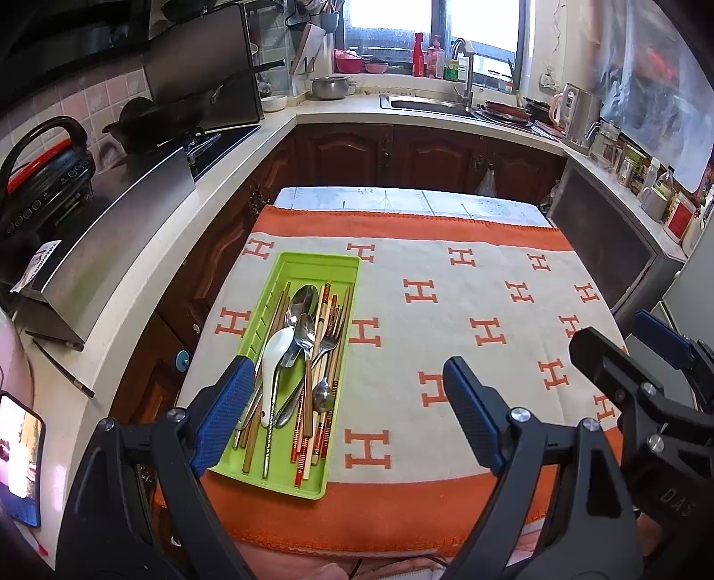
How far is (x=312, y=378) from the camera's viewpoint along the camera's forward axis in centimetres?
29.4

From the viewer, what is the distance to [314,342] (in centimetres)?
32.6

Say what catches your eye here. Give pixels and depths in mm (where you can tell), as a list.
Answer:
- white soup spoon (273, 357): 290 mm
- lime-green utensil tray (313, 263): 394 mm
- black cooker (40, 174)
- steel splash guard (112, 250)
- white counter (147, 286): 283 mm
- fork (331, 339): 330 mm

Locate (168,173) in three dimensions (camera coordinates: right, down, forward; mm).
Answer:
(-304, -180, 360)

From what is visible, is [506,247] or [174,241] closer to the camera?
[174,241]

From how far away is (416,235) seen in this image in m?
0.487

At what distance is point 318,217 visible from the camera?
525mm

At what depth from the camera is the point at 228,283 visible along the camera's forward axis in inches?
15.61

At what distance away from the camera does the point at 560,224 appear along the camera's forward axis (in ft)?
2.877

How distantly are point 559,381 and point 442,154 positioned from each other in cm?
88.9

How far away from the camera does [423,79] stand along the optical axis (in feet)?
3.693

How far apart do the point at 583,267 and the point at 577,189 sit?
610 millimetres

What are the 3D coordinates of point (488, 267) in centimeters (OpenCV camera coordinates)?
(23.8, -2.3, 43.1)

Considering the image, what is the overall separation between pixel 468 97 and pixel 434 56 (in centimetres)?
31.2

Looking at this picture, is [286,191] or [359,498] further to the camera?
[286,191]

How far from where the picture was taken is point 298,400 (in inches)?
10.98

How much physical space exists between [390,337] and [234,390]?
0.267m

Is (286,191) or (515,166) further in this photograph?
(515,166)
